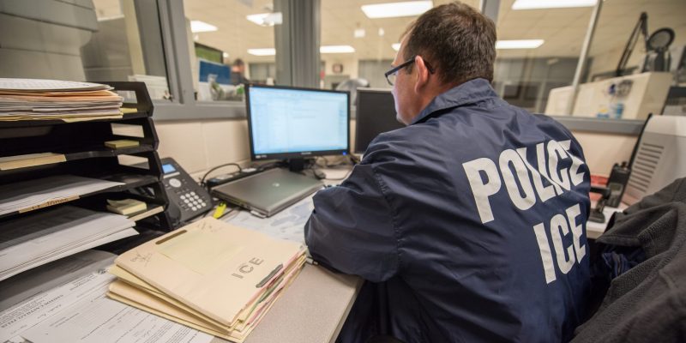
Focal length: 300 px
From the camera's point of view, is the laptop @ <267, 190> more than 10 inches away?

yes

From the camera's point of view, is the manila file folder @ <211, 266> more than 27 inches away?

no

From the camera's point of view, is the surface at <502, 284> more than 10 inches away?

yes

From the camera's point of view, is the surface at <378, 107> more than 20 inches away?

yes

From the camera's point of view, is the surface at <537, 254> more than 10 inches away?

yes

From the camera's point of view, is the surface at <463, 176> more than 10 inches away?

yes

